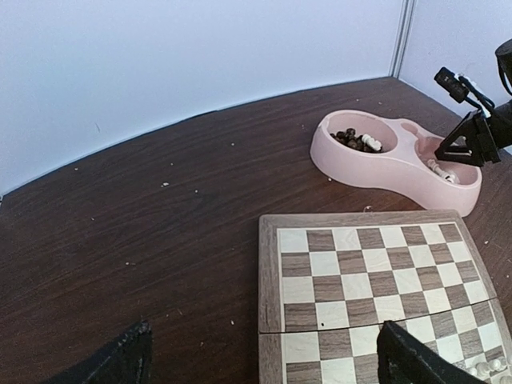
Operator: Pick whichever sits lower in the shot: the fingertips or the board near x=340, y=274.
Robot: The fingertips
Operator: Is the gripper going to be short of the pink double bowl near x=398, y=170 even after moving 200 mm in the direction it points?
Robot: Yes
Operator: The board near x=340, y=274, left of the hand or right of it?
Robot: right
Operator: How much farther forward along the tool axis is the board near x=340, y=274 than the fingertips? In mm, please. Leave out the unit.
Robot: 149
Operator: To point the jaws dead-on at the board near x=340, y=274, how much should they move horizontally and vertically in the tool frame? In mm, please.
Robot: 78 to the right, 94 down
